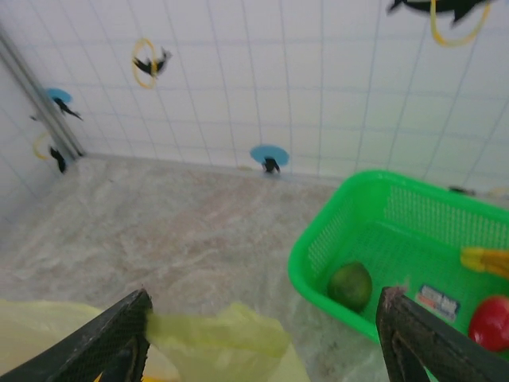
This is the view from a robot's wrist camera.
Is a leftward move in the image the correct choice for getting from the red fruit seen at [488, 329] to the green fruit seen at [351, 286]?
yes
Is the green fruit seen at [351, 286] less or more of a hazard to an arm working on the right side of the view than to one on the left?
more
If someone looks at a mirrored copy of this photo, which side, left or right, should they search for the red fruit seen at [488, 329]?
left
